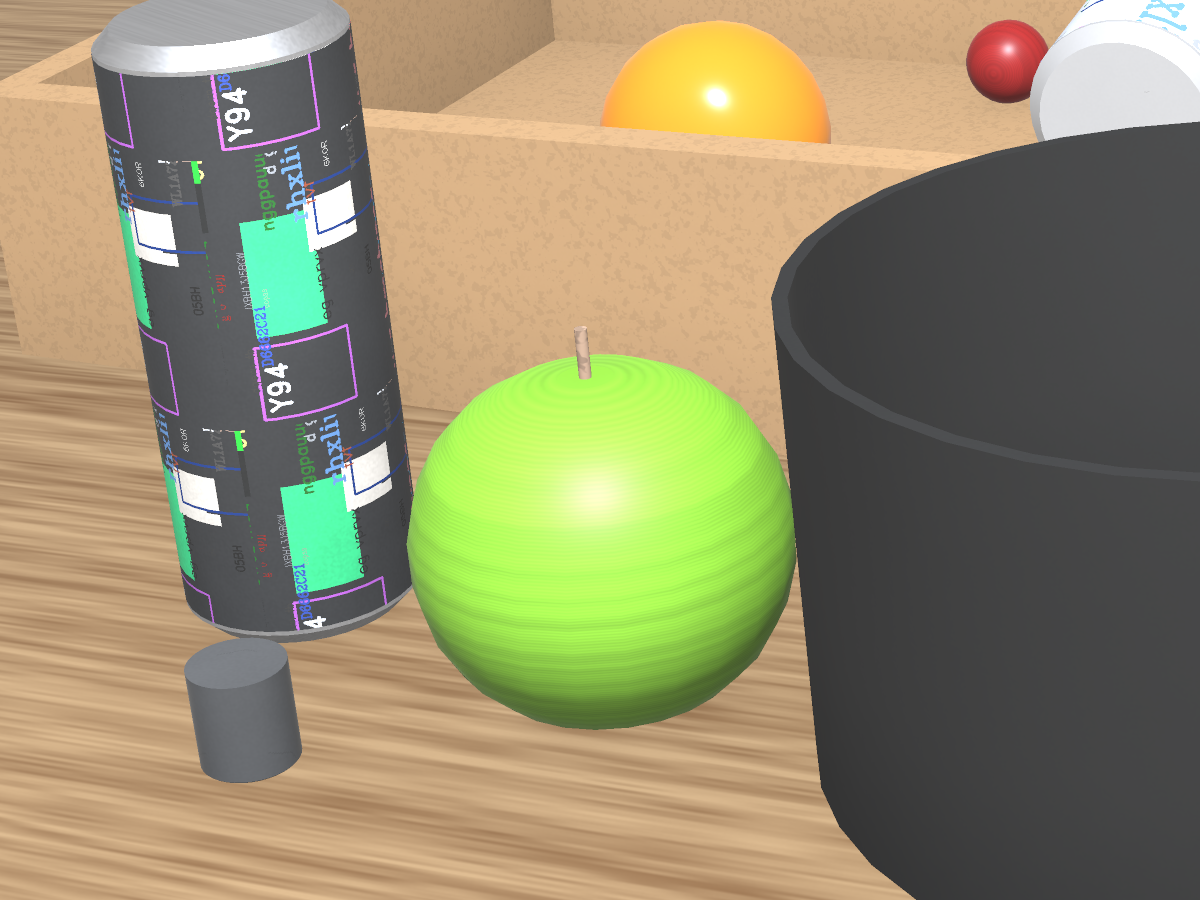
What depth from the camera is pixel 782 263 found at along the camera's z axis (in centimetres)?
65.1

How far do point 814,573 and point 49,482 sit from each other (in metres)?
0.264

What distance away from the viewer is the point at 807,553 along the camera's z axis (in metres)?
0.504

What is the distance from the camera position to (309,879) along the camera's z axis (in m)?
0.524

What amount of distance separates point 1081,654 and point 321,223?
0.650 ft

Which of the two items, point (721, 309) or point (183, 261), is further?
point (721, 309)

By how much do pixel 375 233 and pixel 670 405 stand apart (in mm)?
89

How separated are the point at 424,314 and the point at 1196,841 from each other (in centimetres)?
30.4

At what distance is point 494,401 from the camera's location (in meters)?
0.547

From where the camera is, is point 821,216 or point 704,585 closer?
point 704,585

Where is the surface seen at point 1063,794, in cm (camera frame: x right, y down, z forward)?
(7.6, 5.7, 46.3)

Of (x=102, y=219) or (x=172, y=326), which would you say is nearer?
(x=172, y=326)

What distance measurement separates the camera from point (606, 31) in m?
0.987

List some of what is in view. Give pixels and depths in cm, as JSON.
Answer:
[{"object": "cap", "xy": [243, 710], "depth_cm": 55.1}, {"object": "ball", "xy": [1005, 60], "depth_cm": 87.2}]

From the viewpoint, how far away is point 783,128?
756 millimetres

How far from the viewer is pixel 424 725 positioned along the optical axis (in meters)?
0.572

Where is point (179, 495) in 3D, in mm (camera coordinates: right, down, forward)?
(-90, 10, 602)

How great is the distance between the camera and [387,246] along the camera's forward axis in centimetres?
70.3
